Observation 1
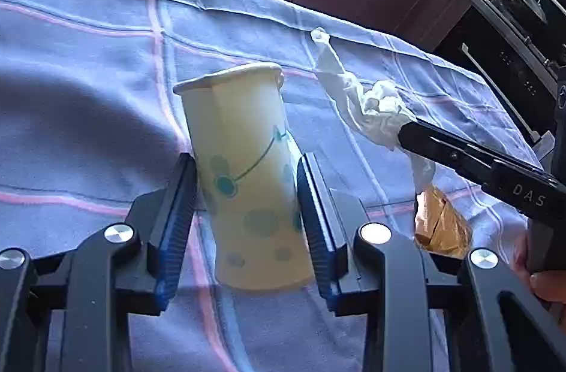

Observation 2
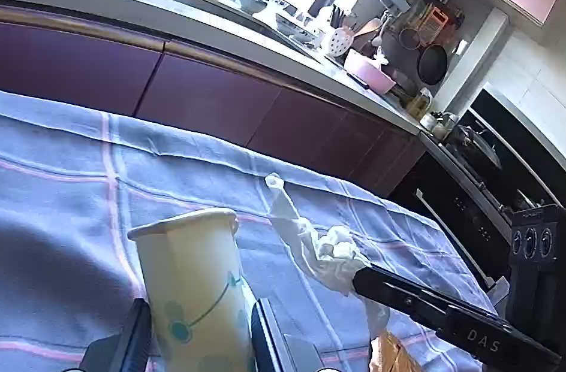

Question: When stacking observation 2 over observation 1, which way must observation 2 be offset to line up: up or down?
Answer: Up.

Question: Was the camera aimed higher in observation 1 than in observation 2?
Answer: No.

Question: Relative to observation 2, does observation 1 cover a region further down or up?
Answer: Down.

